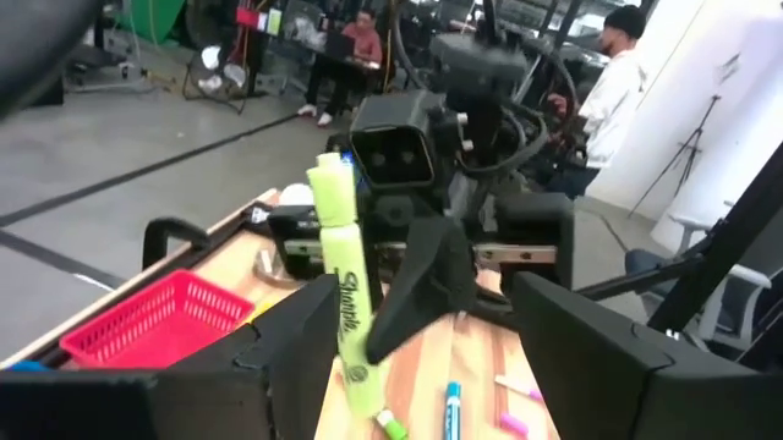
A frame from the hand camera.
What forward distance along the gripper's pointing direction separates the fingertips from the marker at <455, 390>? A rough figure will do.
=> 0.31 m
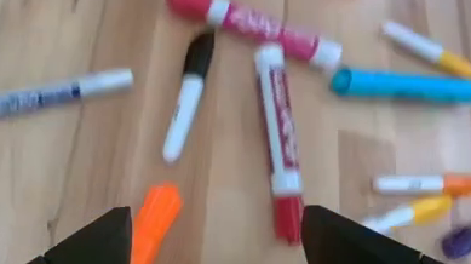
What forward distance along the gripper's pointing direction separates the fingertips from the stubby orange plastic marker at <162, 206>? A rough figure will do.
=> 0.08 m
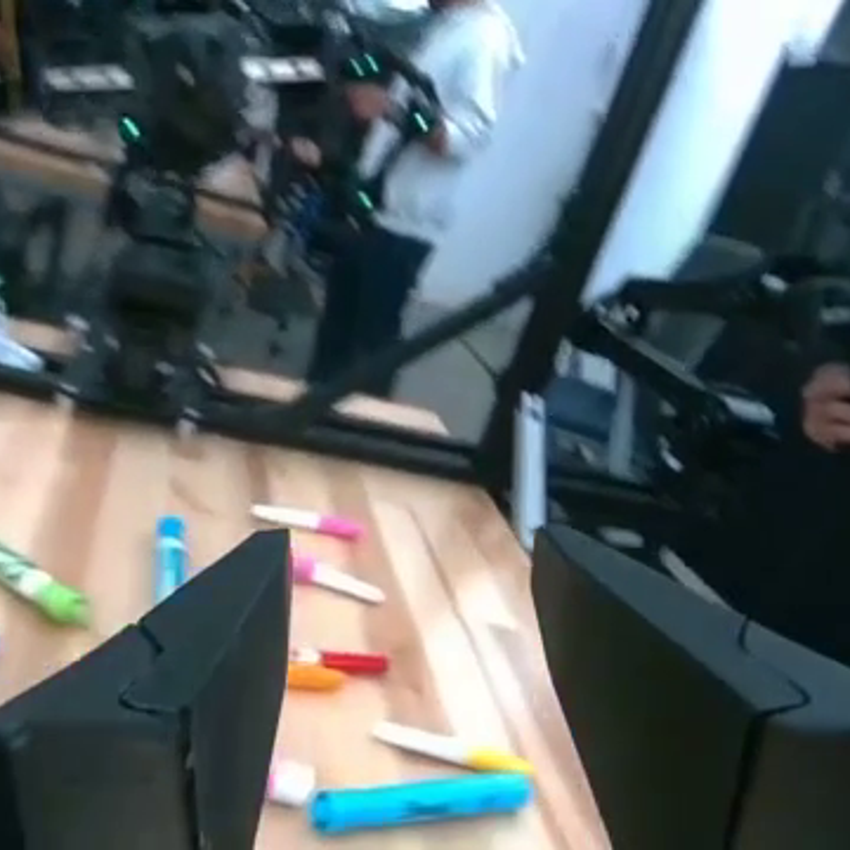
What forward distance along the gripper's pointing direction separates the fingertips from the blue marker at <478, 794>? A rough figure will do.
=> 0.21 m
